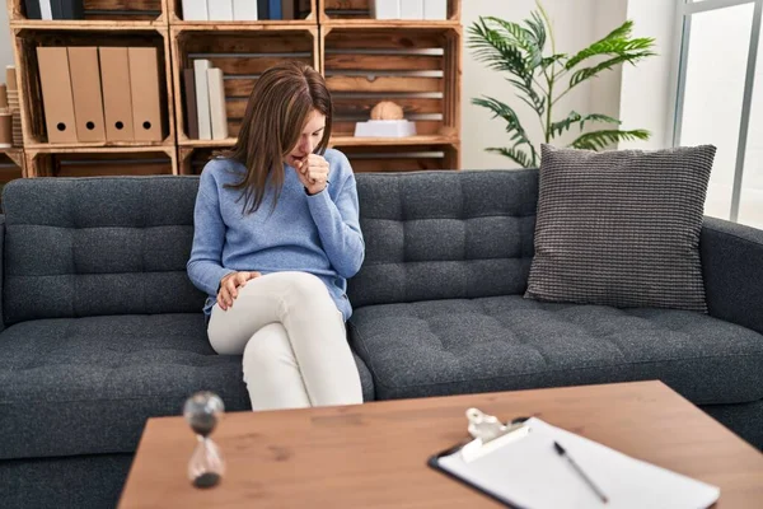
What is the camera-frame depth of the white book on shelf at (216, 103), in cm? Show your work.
Opposite edges: (214, 67), (220, 139)
True size across the view ≈ 29.0 cm
Apparent size = √((220 − 214)² + (139 − 67)²) = 72 px
Focal length ≈ 720 px
Depth = focal length × true size ÷ apparent size = 720 × 29.0 ÷ 72 = 290.0 cm
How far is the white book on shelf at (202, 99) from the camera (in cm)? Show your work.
Opposite edges: (201, 58), (203, 139)
True size across the view ≈ 32.2 cm
Apparent size = √((203 − 201)² + (139 − 58)²) = 81 px
Depth = focal length × true size ÷ apparent size = 720 × 32.2 ÷ 81 = 286.2 cm
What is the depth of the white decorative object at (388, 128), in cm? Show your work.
Opposite edges: (354, 128), (415, 128)
True size across the view ≈ 25.9 cm
Apparent size = 415 − 354 = 61 px
Depth = focal length × true size ÷ apparent size = 720 × 25.9 ÷ 61 = 305.7 cm
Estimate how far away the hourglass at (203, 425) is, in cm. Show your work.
Opposite edges: (203, 391), (204, 488)
True size across the view ≈ 12.1 cm
Apparent size = √((204 − 203)² + (488 − 391)²) = 97 px
Depth = focal length × true size ÷ apparent size = 720 × 12.1 ÷ 97 = 89.8 cm
